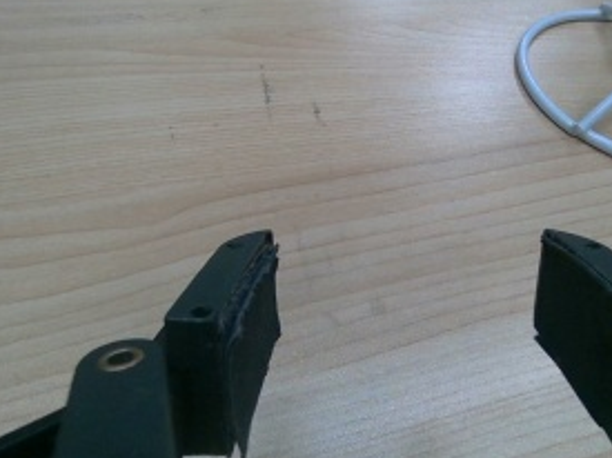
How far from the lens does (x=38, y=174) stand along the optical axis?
0.192 meters

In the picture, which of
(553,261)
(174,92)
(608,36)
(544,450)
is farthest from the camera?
(608,36)

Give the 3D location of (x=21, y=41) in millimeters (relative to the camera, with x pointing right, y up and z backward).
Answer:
(-134, 89, -243)

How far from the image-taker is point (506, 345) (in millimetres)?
150

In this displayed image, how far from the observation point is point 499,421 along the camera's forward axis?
136 millimetres

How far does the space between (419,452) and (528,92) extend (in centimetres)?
17.9

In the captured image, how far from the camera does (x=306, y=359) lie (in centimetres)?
14.8

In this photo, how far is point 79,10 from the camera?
0.260m

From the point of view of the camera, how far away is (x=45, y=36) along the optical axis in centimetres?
24.6

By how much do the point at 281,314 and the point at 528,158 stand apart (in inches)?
5.04

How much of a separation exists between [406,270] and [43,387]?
0.382 ft

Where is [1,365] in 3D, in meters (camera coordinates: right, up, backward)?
(-0.088, -0.040, -0.147)

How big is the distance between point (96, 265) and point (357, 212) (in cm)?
9.2

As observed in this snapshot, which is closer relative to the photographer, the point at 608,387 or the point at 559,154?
the point at 608,387

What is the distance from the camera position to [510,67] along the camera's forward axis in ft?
0.790

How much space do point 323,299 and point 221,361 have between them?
0.091 meters

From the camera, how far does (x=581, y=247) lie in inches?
3.38

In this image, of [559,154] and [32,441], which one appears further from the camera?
[559,154]

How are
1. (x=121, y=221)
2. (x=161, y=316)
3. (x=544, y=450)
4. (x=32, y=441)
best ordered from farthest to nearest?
(x=121, y=221)
(x=161, y=316)
(x=544, y=450)
(x=32, y=441)

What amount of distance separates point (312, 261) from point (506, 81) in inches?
5.75

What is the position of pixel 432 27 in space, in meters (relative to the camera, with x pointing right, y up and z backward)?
(0.070, 0.111, -0.261)

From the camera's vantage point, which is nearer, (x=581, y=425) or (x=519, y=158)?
(x=581, y=425)

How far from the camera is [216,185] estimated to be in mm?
190
